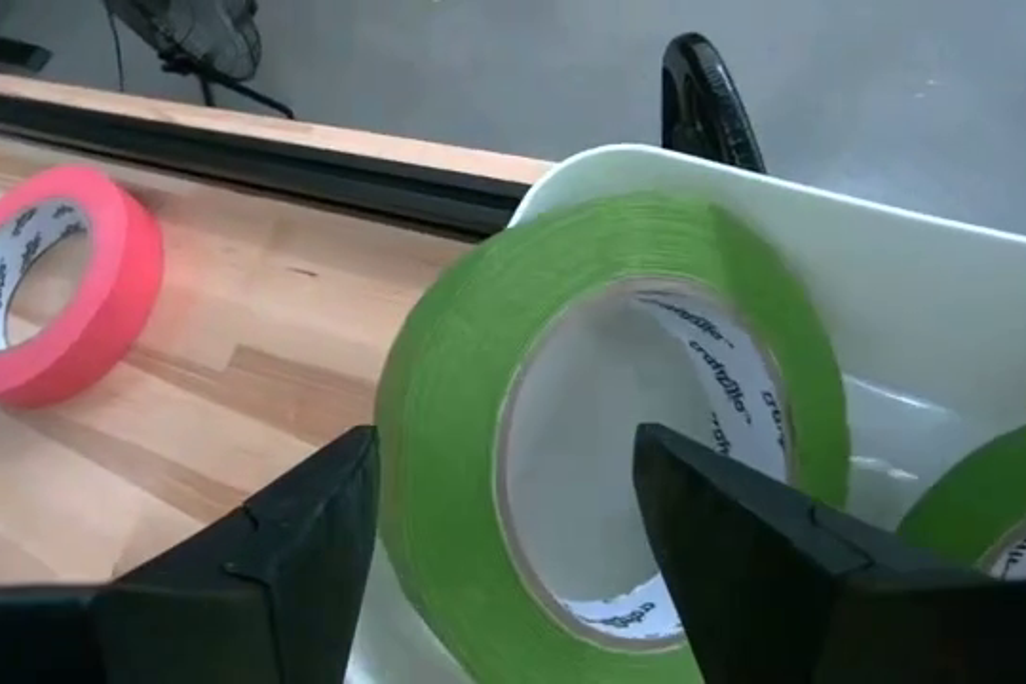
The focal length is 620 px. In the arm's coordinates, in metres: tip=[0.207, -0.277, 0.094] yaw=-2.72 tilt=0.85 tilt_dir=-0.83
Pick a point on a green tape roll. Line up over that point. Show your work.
Green tape roll: at (580, 306)
Going straight down, the gripper lands at: (593, 526)
Gap right in the picture: about 0.012 m, after correcting for the viewing angle (in raw pixels, the point is left of the landing spot)
Gap up in the picture: about 0.033 m
Picture right, in the arm's axes = (cos(yaw), sin(yaw)) = (cos(-2.72), sin(-2.72)) = (-0.912, -0.409)
Picture up, in the arm's axes = (-sin(yaw), cos(yaw)) = (0.409, -0.912)
Move = gap right * picture right + gap up * picture up = 0.012 * (-0.912, -0.409) + 0.033 * (0.409, -0.912) = (0.003, -0.035) m
New position = tip + move = (0.207, -0.277) + (0.003, -0.035) = (0.210, -0.312) m
Length of the move = sqrt(0.003^2 + (-0.035)^2) = 0.035 m
Lined up to begin with (within 0.02 m)? 0.035 >= 0.02, so no
